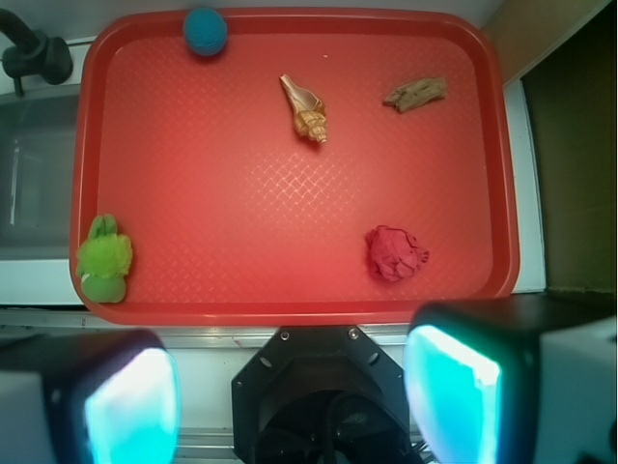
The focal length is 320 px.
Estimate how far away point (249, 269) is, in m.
0.282
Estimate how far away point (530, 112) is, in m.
0.311
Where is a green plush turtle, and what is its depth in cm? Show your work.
Position in the image: (104, 261)
Edge pixels: (95, 301), (112, 215)
Apparent size = sqrt((112 - 95)^2 + (301 - 215)^2) = 88 px
Actual size: about 7.4 cm
Depth = focal length * actual size / apparent size = 320 * 7.4 / 88 = 26.9 cm
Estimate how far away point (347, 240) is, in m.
0.287
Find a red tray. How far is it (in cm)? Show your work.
Position in the image: (290, 304)
Edge pixels: (74, 167), (512, 167)
Apparent size = 512 - 74 = 438 px
Actual size: about 39.6 cm
Depth = focal length * actual size / apparent size = 320 * 39.6 / 438 = 28.9 cm
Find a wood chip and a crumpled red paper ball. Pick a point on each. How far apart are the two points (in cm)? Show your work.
Wood chip: at (415, 94), depth: about 29.5 cm
Crumpled red paper ball: at (395, 253), depth: about 26.7 cm
Difference in the image plane: about 15.2 cm
Depth difference = 29.5 - 26.7 = 2.8 cm
Distance = sqrt(difference in the image plane^2 + depth difference^2) = sqrt(15.2^2 + 2.8^2) = 15.5 cm
